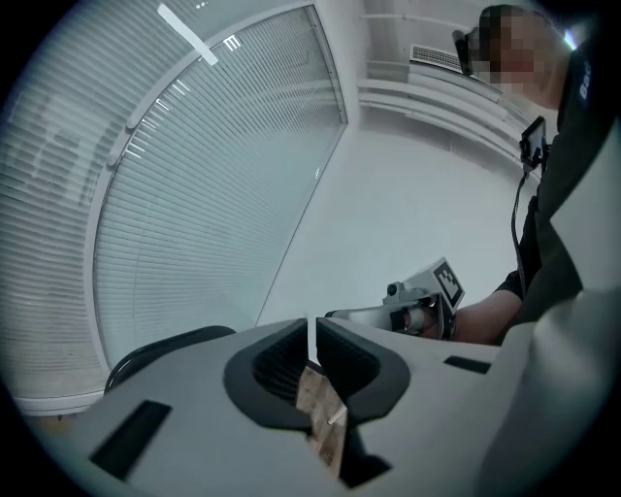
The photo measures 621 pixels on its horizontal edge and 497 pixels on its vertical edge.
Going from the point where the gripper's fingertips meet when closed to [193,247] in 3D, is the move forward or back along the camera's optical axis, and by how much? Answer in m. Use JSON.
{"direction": "forward", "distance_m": 0.435}

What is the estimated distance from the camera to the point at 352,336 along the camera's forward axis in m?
0.073

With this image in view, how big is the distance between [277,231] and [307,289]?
577 millimetres

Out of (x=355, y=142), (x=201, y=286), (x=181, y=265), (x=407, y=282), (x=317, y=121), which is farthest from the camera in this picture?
(x=355, y=142)

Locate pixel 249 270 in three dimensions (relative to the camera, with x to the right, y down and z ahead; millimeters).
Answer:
(-432, 161, 979)

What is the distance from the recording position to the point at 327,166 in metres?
1.275

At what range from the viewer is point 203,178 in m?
0.465

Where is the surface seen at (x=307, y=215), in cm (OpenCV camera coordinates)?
(-3.8, -29.4, 129.9)

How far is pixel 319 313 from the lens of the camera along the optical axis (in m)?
1.240

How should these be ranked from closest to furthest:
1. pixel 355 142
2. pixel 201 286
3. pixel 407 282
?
pixel 407 282 → pixel 201 286 → pixel 355 142

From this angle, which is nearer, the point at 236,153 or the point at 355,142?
the point at 236,153

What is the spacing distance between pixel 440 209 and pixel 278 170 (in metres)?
1.345

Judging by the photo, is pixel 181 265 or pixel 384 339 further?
pixel 181 265

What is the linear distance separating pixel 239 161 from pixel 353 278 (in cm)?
112.4

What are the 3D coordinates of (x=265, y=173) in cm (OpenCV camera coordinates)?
(-25.9, -42.0, 75.5)

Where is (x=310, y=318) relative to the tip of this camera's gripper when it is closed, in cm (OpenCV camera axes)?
(-1.1, 59.7, 114.6)

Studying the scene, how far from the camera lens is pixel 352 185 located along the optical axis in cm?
121.6

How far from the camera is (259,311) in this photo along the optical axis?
1314 millimetres

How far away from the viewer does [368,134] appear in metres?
1.195

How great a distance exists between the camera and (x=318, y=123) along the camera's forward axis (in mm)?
937

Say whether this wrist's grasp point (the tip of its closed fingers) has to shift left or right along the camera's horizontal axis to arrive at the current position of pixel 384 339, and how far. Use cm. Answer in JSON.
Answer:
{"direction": "right", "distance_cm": 3.1}

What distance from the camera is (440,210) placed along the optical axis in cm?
101.7

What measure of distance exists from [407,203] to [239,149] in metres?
1.266

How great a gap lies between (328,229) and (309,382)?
1389mm

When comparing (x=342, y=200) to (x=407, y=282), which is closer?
(x=407, y=282)

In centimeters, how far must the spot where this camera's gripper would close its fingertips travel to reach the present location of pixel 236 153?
72.3

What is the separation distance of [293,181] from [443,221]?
1.304 meters
